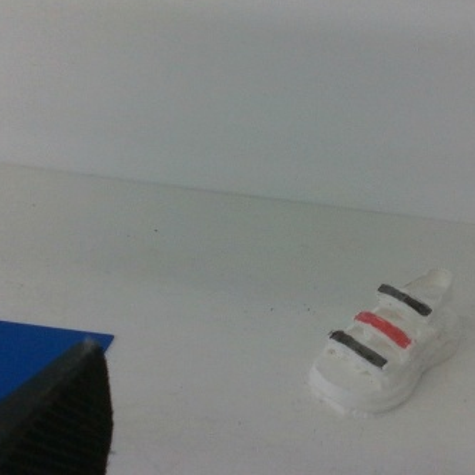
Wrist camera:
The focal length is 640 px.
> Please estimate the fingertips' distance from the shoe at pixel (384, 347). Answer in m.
Around 0.266 meters to the shoe at pixel (384, 347).
